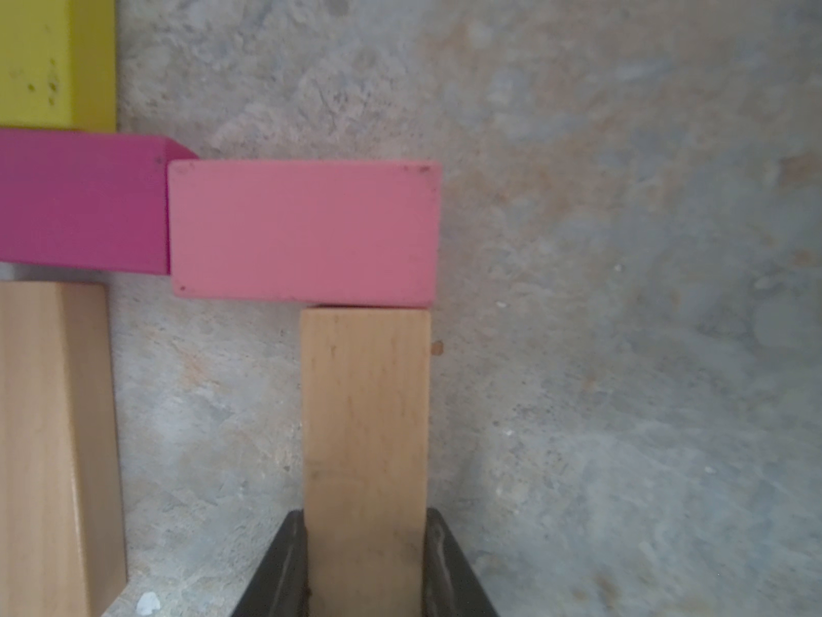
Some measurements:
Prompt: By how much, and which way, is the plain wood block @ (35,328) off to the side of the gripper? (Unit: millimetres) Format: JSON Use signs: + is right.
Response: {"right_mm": -85}

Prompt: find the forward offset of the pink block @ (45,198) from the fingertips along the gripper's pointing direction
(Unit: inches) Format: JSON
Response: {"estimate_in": 1.0}

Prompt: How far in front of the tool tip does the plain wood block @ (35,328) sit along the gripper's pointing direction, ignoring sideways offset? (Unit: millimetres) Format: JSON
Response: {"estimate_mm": 17}

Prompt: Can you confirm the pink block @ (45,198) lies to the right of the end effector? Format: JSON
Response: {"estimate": false}

